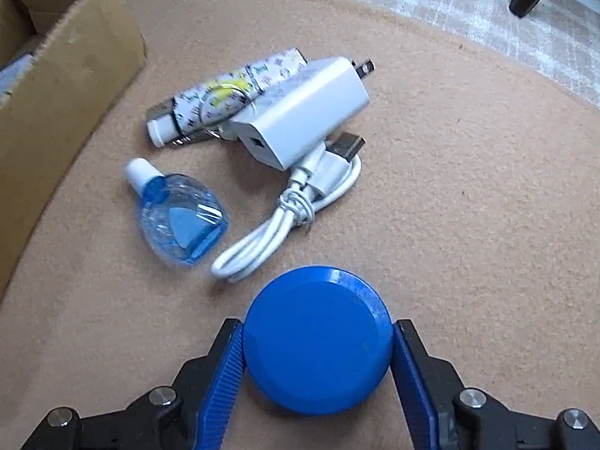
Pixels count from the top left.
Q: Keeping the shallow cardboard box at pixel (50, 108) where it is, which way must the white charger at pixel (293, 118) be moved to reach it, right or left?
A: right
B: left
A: B
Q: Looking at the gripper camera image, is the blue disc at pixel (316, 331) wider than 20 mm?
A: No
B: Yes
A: B
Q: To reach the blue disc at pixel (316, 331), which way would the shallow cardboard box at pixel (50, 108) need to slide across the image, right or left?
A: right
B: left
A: A
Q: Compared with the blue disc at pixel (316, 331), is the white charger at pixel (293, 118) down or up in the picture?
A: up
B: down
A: A
